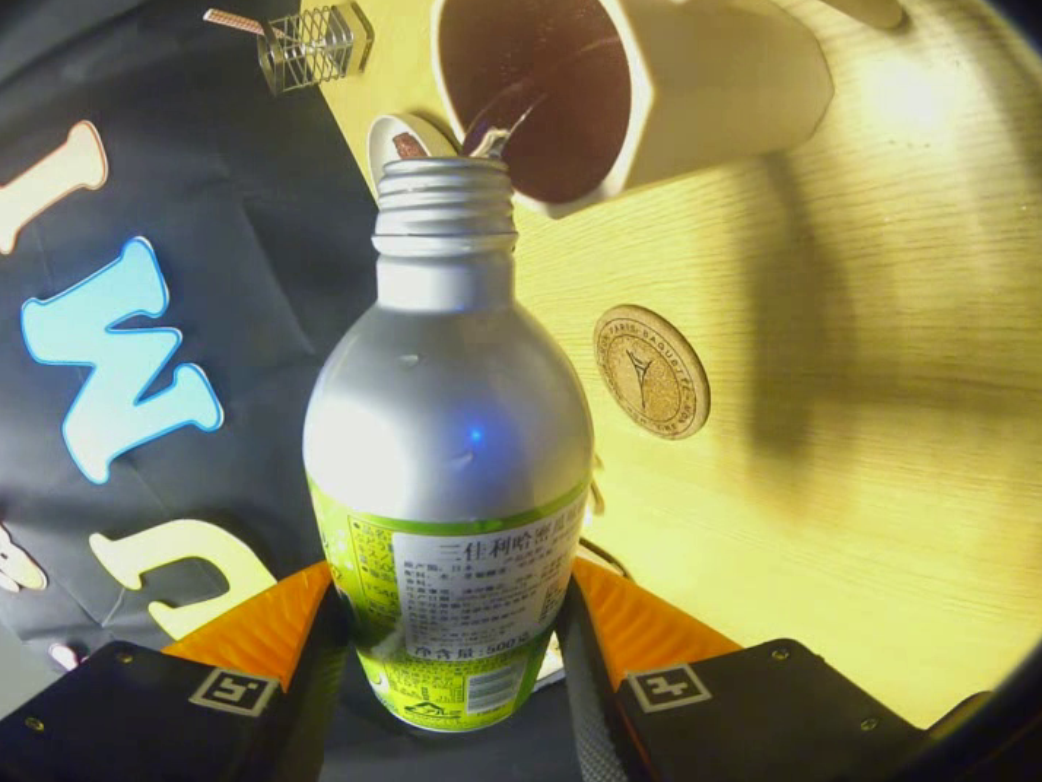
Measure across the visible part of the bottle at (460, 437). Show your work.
Real span ~ 5.9 cm
Edges: (307, 479), (587, 403)
Span in the image = sqrt((587 - 307)**2 + (479 - 403)**2) = 290 px
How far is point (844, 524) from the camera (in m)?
0.186
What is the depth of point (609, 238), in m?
0.267
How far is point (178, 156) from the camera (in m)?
0.603
